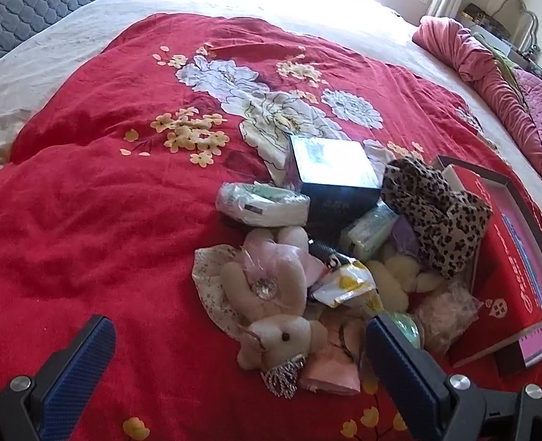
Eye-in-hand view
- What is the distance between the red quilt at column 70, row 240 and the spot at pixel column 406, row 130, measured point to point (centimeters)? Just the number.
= 50.2
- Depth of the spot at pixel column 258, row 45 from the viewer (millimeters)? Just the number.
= 509
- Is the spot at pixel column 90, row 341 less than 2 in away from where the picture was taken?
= nope
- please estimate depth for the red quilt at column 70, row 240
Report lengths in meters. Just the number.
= 0.216
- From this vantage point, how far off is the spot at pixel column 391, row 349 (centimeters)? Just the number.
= 9.2
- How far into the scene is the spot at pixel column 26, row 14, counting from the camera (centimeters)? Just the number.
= 41.0
